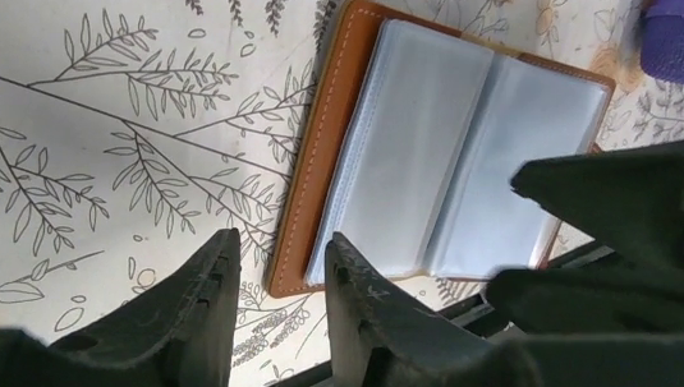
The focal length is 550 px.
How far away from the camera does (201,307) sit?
0.293 ft

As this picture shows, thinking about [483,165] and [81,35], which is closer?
[81,35]

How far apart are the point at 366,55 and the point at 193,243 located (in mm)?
81

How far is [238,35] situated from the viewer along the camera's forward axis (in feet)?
0.491

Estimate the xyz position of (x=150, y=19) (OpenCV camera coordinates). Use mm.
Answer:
(-48, -43, 131)

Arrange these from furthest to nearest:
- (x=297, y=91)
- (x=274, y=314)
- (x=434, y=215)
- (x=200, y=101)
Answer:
(x=434, y=215), (x=274, y=314), (x=297, y=91), (x=200, y=101)

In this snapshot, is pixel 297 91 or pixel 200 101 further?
pixel 297 91

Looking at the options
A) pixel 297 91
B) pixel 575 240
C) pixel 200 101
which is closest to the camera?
pixel 200 101

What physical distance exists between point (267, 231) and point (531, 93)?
0.125m

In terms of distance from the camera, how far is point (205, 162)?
15.8 cm

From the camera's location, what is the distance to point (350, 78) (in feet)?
0.579

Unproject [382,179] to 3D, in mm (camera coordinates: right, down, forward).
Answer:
(14, -5, 202)

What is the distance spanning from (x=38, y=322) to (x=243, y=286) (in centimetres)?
6.5

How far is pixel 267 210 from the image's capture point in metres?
0.180

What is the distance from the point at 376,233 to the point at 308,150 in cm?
5.1

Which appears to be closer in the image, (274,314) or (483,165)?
(274,314)

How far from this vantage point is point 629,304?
14.8 centimetres

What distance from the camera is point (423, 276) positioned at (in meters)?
0.257

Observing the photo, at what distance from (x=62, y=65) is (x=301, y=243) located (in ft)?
0.321

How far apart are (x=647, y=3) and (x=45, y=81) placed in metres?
0.314

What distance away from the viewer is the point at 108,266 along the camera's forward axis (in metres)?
0.148

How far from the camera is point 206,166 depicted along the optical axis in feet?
0.519

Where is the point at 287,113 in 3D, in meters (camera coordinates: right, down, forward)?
(-0.018, -0.025, 0.171)
